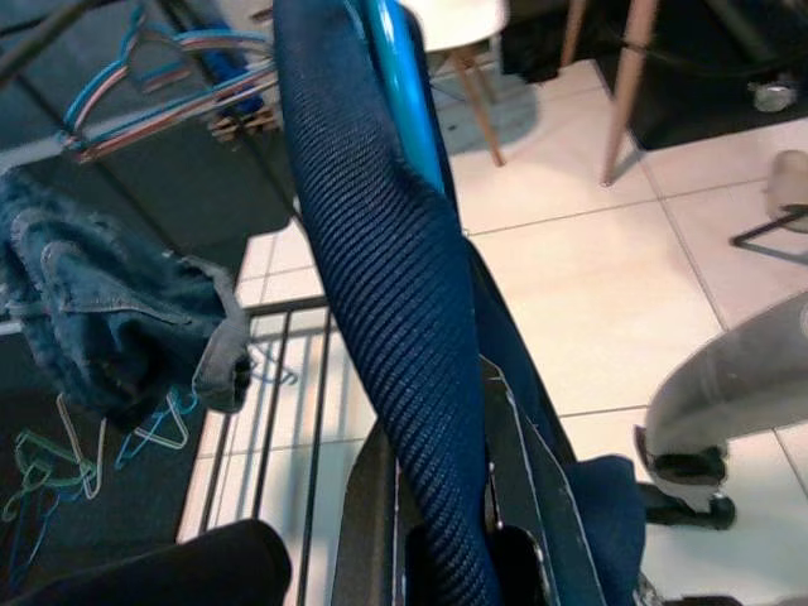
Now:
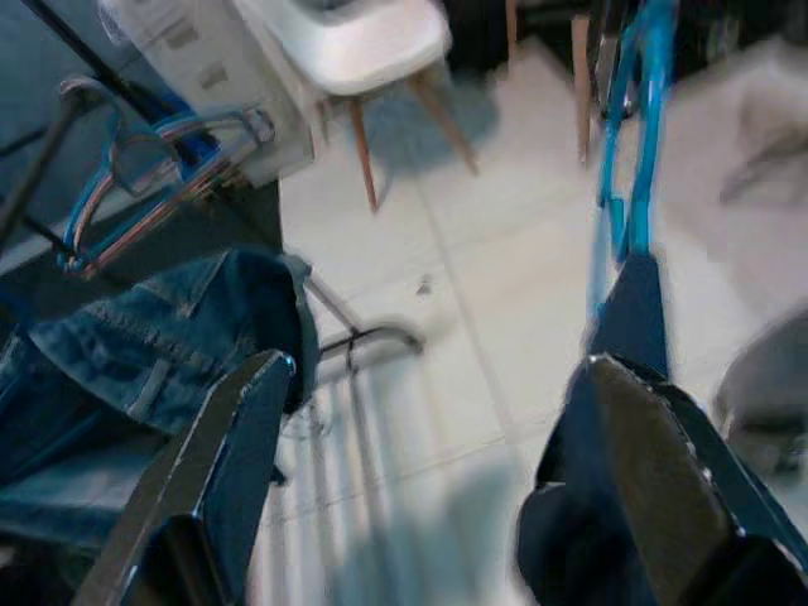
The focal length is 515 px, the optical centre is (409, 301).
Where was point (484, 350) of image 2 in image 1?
hidden
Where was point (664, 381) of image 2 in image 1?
on the gripper
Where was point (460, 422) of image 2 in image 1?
hidden
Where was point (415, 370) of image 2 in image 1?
hidden
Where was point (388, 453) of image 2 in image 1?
[345, 413]
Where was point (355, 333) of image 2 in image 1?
hidden
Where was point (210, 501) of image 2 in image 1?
on the gripper
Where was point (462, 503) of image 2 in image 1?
hidden
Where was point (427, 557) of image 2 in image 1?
hidden
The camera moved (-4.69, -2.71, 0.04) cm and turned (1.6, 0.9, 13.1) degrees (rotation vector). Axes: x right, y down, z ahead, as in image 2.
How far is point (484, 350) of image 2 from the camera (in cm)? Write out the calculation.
Match in image 1: hidden, so can't triangulate
Depth ≈ 114.1 cm
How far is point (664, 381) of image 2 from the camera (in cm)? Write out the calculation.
Match in image 1: it moves with the camera, so can't triangulate
Depth ≈ 9.3 cm
